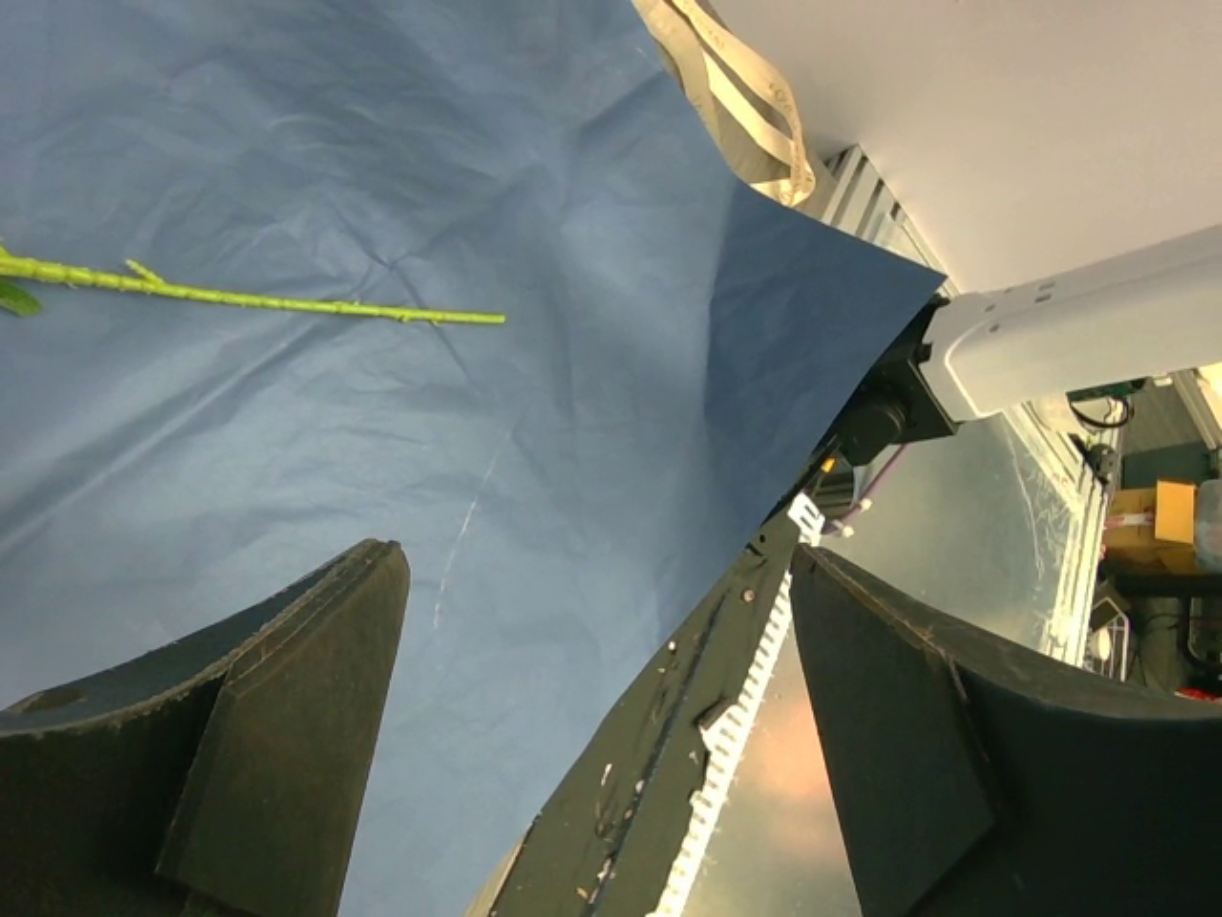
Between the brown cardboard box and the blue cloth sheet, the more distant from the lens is the brown cardboard box.
